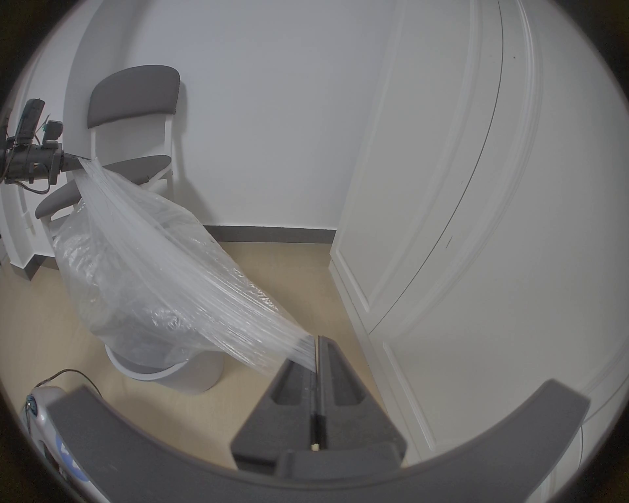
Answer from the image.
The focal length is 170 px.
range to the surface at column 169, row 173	19.8 inches
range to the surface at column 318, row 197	31.8 inches
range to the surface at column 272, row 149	24.5 inches
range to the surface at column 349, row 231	23.3 inches
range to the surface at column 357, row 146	26.9 inches
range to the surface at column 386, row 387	14.3 inches
